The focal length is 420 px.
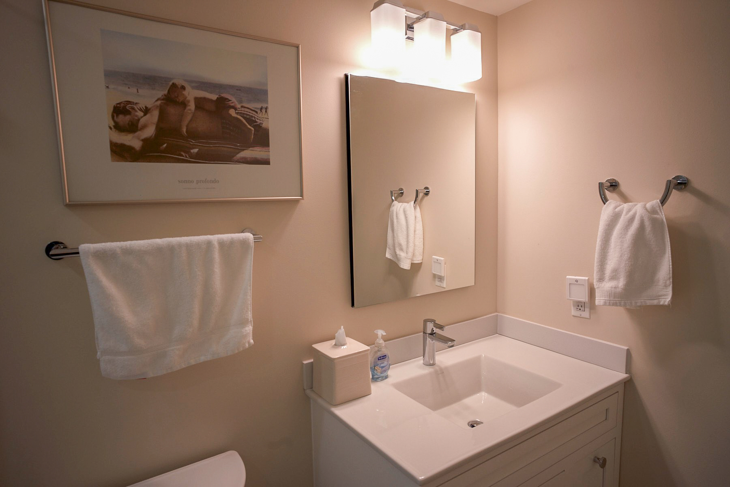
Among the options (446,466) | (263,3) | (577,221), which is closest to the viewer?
(446,466)

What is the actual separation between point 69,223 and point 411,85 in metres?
1.17

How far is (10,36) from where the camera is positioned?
3.12 feet

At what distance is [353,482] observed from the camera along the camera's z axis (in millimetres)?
1229

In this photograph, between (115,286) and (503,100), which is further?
(503,100)

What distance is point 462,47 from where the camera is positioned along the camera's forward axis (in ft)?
5.24

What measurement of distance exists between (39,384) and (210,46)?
38.1 inches

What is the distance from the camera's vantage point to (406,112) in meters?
1.57

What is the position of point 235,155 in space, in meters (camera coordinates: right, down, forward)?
(-0.37, -0.25, 1.23)

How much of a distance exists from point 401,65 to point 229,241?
898 mm

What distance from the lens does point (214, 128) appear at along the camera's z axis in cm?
119

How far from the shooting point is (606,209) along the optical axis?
4.65 feet

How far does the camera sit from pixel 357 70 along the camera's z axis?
1456mm

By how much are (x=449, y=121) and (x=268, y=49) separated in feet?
2.52

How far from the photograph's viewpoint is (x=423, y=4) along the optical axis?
5.21 ft

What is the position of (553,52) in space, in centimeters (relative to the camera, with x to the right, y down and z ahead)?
(73, -74, 164)

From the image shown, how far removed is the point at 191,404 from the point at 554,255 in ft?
4.63

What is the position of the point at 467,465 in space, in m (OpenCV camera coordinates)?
(0.25, 0.55, 1.05)

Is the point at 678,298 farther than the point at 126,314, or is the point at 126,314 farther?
the point at 678,298

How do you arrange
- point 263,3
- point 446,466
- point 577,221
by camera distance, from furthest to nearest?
point 577,221 → point 263,3 → point 446,466

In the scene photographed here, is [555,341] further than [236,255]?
Yes

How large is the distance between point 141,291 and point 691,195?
1.59 metres

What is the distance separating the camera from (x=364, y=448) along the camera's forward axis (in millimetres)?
1164
